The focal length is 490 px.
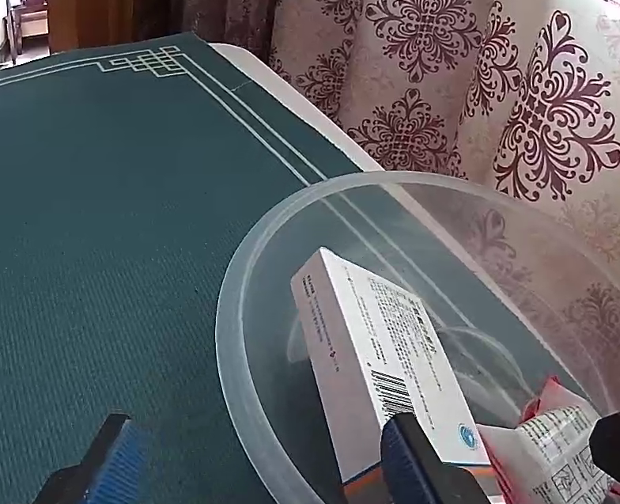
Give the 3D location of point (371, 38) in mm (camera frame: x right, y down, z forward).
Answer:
(72, -241, 511)

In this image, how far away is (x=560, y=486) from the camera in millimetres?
145

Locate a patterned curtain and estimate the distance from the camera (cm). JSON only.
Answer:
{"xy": [618, 119], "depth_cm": 26.7}

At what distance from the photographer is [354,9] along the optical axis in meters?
0.658

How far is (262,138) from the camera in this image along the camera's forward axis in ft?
1.090

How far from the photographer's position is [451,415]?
150 mm

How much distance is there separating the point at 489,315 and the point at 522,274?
4.4cm

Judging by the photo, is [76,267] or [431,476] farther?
[76,267]

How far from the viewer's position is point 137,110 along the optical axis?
1.109ft

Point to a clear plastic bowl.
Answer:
[254,245]

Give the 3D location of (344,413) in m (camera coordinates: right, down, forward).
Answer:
(0.011, 0.048, 0.140)

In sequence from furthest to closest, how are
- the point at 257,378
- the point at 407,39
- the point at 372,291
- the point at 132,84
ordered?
1. the point at 407,39
2. the point at 132,84
3. the point at 372,291
4. the point at 257,378

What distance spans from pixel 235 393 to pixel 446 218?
17.4 cm

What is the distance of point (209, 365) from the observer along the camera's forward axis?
0.192 meters

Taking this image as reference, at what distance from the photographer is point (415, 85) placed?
1.784ft

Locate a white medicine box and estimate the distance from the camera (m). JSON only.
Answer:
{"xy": [372, 341], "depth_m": 0.155}

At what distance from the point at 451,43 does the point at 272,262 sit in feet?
1.413

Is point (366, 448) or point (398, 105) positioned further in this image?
point (398, 105)

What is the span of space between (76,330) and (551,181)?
0.307 meters

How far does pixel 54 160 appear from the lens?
27.8cm
